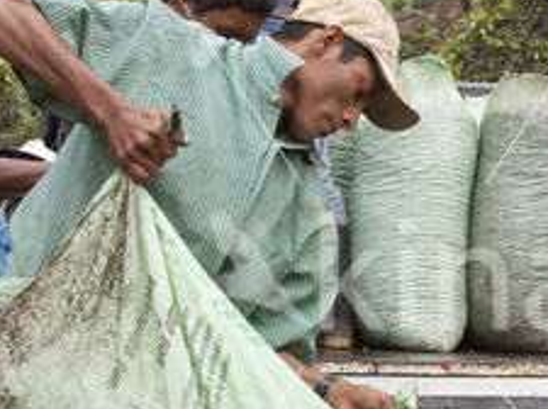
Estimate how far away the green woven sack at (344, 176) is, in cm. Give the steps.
Opposite edges: (351, 131), (344, 215)
Real size ≈ 24.2 cm
Apparent size = sqrt((351 - 344)^2 + (215 - 131)^2) = 84 px
Focal length ≈ 1590 px
Distance from the camera = focal length * real size / apparent size = 1590 * 24.2 / 84 = 458.1 cm
